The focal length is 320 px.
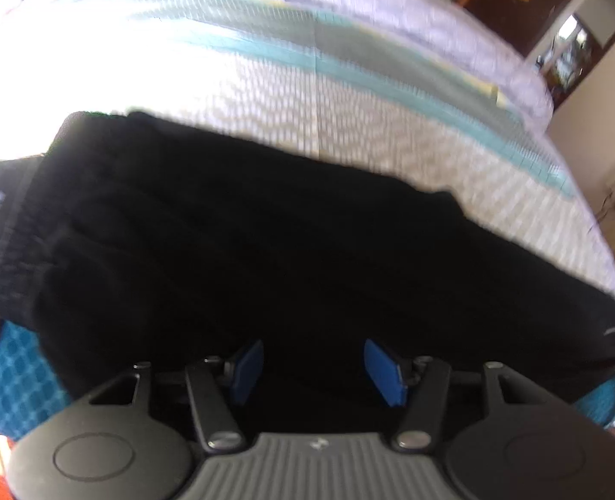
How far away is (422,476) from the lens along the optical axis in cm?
4.5

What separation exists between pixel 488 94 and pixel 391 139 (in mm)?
659

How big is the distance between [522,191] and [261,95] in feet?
1.533

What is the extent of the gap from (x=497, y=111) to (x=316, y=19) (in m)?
0.514

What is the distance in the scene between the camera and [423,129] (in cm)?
44.1

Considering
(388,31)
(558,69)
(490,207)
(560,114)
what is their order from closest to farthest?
(490,207)
(388,31)
(560,114)
(558,69)

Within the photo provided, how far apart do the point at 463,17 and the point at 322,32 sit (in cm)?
86.9

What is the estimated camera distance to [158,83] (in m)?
0.298

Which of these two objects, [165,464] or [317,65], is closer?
[165,464]

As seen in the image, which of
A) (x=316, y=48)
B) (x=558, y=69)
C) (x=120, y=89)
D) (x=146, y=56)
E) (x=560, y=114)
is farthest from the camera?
(x=558, y=69)

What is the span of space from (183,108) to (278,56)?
8.38 inches

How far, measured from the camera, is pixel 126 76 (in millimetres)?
289

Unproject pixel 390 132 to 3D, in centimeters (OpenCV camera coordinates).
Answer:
(10.7, -15.6, 39.2)

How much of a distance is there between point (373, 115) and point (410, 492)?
1.414ft

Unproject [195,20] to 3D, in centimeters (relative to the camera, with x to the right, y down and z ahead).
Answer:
(-19.0, -38.7, 41.1)

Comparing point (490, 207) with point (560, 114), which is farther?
point (560, 114)

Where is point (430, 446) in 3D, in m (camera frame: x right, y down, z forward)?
(0.025, 0.040, 0.054)

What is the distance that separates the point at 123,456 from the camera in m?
0.047

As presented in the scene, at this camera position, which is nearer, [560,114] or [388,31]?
[388,31]

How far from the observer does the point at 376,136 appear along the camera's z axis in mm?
372

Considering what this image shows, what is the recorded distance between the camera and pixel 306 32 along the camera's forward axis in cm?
50.7

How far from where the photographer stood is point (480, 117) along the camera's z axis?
1.950 feet

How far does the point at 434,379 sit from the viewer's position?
0.083m
